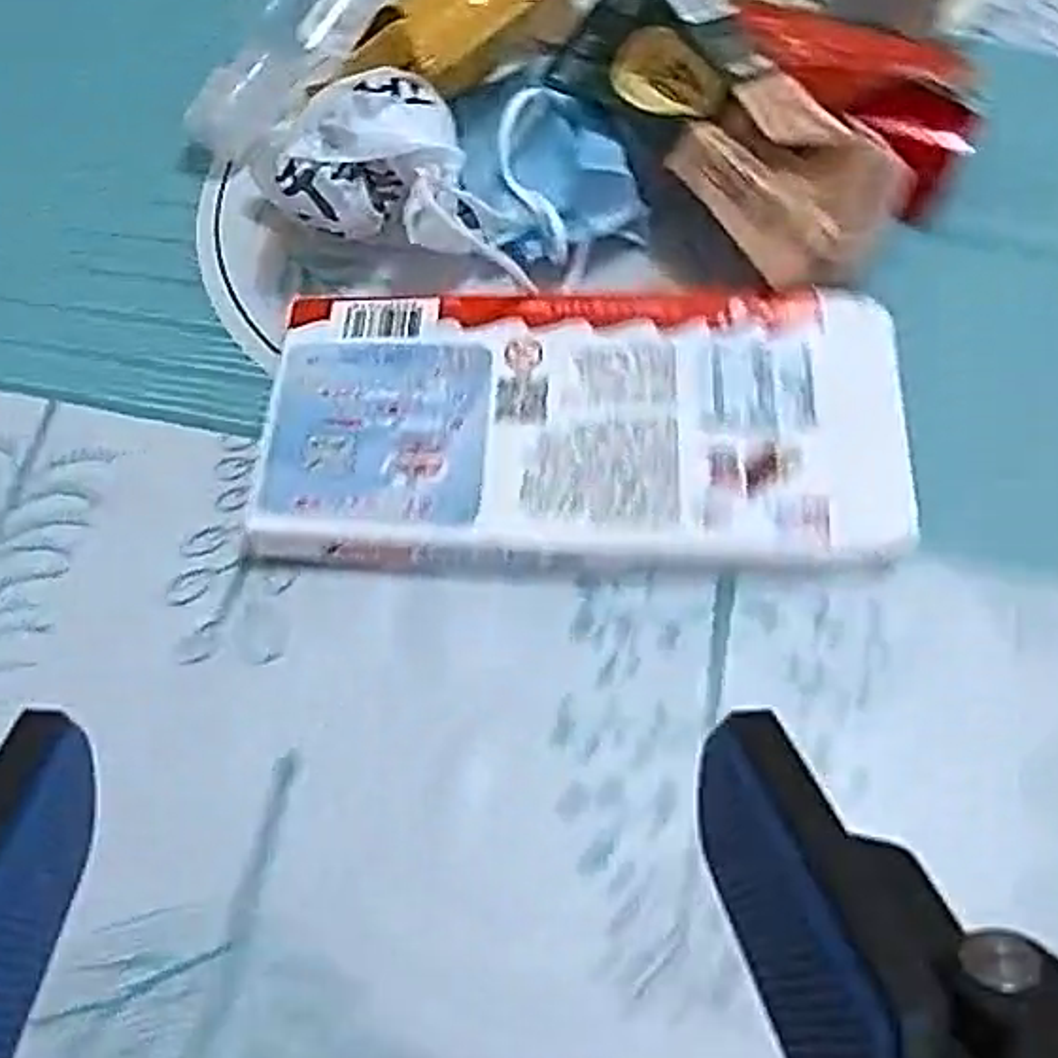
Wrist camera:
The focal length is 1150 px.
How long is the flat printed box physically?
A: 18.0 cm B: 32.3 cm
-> A: 18.0 cm
